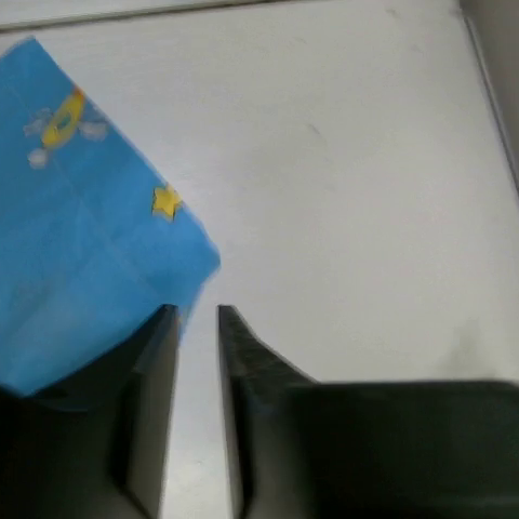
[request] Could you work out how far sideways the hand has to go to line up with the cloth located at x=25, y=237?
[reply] 4 inches left.
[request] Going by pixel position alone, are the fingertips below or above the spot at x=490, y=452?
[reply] Above.
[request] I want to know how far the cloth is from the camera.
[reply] 10 inches.
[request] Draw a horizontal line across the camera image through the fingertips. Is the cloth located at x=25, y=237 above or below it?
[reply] Above.
